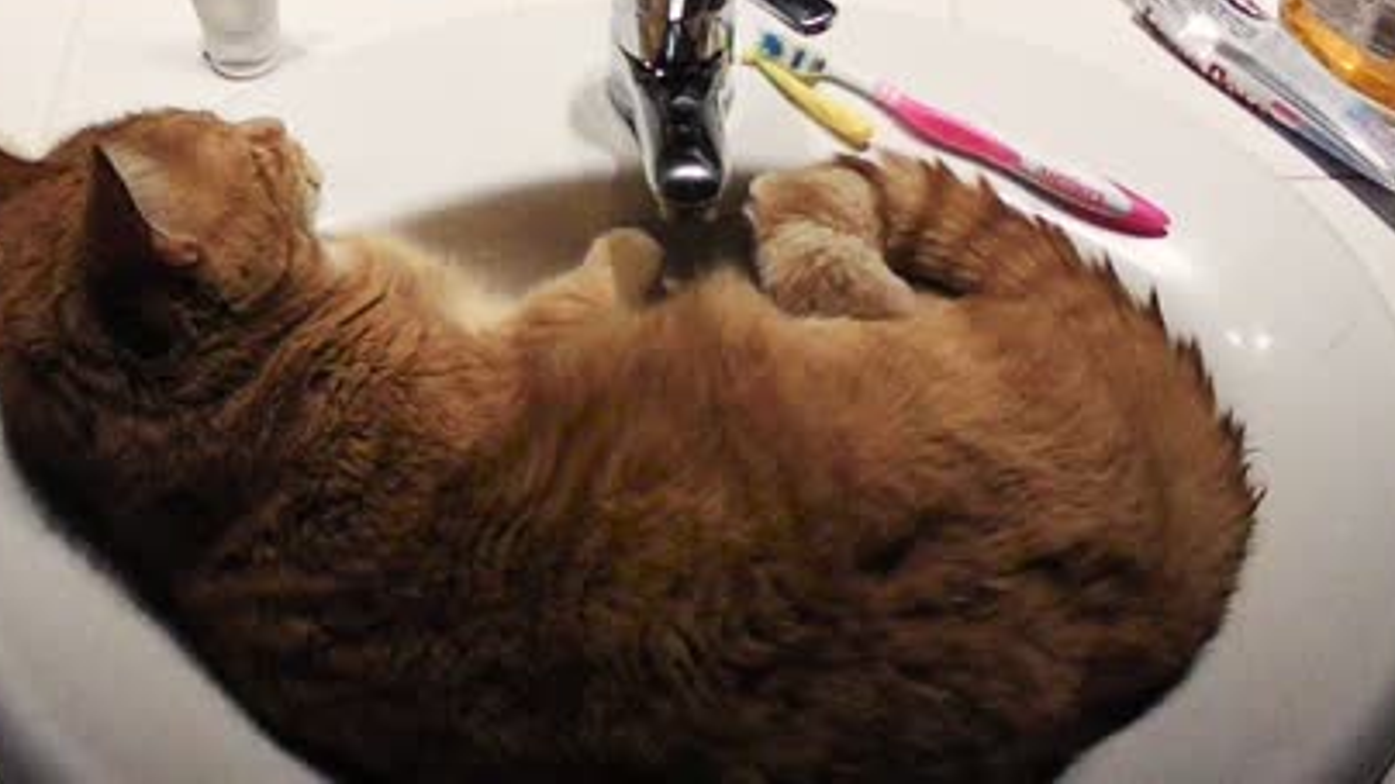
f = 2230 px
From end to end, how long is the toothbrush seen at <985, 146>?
175 millimetres
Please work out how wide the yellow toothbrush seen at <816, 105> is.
11 millimetres
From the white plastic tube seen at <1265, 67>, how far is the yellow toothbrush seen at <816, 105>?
199 millimetres
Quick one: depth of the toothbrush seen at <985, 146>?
890 millimetres
